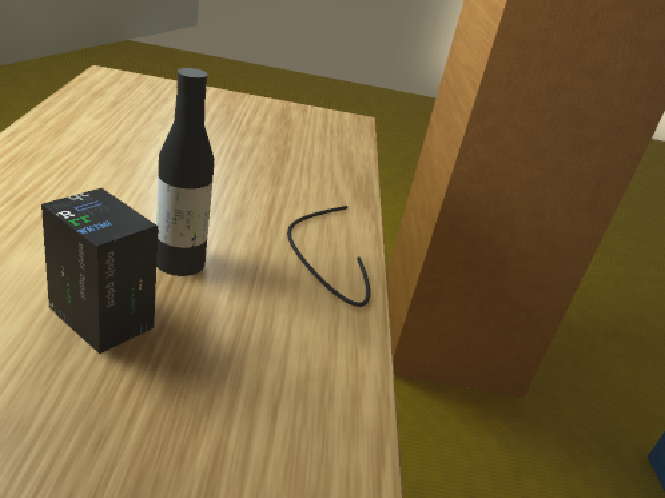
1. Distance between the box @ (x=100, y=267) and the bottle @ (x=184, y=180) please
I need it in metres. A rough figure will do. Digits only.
0.15
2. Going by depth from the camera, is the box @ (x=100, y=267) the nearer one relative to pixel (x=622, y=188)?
Yes.
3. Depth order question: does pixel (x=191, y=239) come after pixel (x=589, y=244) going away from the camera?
No.
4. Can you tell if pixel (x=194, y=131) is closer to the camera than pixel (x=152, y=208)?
Yes.
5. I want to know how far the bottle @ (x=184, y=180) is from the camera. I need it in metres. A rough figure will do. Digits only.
0.66
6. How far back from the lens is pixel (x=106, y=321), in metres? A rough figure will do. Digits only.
0.57
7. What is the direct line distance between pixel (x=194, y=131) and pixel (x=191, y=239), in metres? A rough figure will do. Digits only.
0.13
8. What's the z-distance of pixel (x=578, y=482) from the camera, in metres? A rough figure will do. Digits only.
1.82
